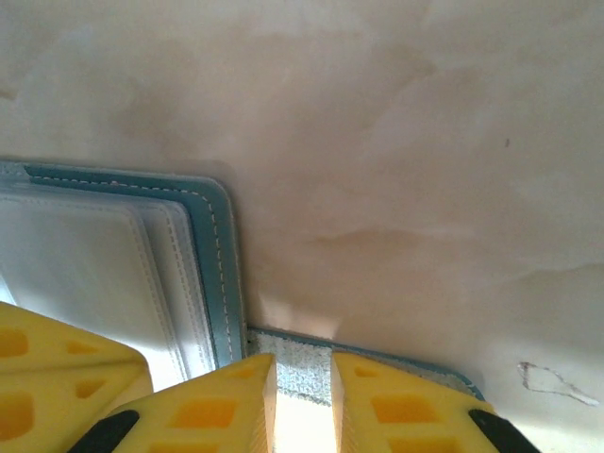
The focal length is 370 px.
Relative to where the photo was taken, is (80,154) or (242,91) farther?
(80,154)

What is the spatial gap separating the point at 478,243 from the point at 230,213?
49 millimetres

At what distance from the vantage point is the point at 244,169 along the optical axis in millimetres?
77

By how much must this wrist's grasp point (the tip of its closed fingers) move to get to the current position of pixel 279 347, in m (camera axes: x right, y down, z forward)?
(-0.006, -0.005, 0.004)

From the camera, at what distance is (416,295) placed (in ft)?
0.254

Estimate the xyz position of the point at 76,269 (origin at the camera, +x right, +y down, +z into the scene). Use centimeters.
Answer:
(-5.6, 1.0, 9.1)

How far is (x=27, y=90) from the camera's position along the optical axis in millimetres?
85

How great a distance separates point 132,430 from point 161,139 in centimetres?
5.6

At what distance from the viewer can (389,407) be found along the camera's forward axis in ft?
0.230

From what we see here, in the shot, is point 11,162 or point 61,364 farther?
point 11,162

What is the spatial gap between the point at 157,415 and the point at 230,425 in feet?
0.043

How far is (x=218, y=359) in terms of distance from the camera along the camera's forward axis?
0.319ft

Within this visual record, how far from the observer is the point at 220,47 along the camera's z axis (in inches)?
2.63

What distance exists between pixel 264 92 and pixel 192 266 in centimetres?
4.1

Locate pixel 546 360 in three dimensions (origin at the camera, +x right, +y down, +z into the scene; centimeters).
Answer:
(5.0, 2.6, 7.5)

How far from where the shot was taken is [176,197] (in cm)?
7.9

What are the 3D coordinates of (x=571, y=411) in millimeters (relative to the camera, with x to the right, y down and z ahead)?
(57, 39, 78)

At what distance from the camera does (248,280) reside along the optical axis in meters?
0.090

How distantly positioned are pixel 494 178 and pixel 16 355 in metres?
0.095

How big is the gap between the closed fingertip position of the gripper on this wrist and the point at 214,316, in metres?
0.026

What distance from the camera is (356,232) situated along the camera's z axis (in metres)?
0.075

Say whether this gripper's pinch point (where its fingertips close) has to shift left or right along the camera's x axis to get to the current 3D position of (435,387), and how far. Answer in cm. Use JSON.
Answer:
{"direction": "right", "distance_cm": 2.5}

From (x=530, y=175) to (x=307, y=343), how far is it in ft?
0.204
